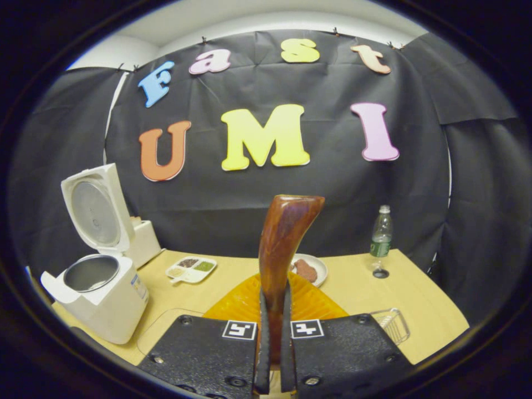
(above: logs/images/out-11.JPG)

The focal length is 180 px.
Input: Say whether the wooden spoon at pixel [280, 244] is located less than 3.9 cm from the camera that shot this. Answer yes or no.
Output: No
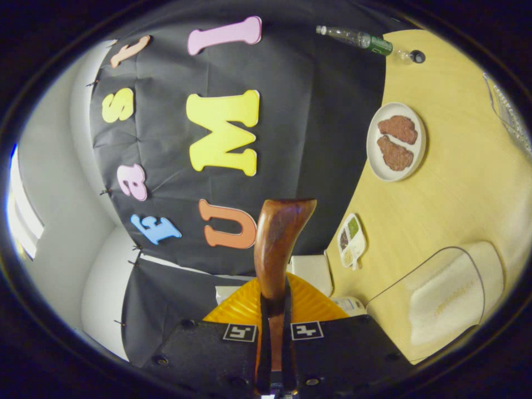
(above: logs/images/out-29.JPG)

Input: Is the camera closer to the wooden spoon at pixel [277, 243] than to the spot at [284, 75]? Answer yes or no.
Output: Yes
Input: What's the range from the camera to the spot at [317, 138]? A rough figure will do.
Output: Approximately 55 cm.
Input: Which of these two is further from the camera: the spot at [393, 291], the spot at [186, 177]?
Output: I'd go with the spot at [186, 177].
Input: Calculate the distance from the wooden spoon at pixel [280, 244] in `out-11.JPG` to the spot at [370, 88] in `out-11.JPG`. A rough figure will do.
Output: 92 cm
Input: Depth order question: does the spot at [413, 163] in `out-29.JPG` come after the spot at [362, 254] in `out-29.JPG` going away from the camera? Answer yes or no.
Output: No
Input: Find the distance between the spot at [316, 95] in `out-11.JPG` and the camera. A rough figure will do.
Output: Roughly 64 cm from the viewpoint.
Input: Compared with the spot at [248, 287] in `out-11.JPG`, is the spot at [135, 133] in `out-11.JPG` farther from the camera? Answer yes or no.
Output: Yes
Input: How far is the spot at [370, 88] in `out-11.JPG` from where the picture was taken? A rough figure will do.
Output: 57 cm from the camera.
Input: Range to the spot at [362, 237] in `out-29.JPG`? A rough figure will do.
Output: I'd estimate 44 cm.
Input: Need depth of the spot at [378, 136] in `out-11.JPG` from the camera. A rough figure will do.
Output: That's 59 cm.
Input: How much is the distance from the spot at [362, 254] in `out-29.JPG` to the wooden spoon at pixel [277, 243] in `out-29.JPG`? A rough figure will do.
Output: ~47 cm
